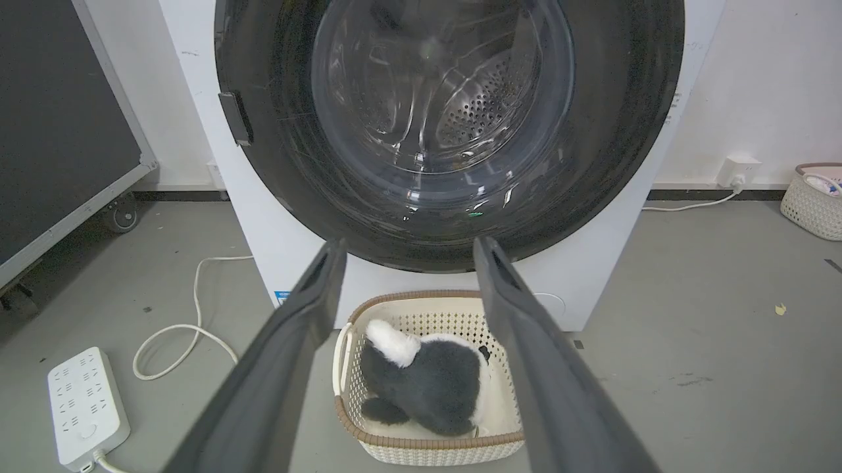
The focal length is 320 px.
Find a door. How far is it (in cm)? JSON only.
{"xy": [612, 132], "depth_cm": 35.4}
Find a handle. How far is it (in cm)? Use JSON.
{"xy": [235, 118], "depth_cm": 35.5}
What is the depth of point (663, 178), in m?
1.008
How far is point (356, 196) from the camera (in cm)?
44.3
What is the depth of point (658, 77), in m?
0.314
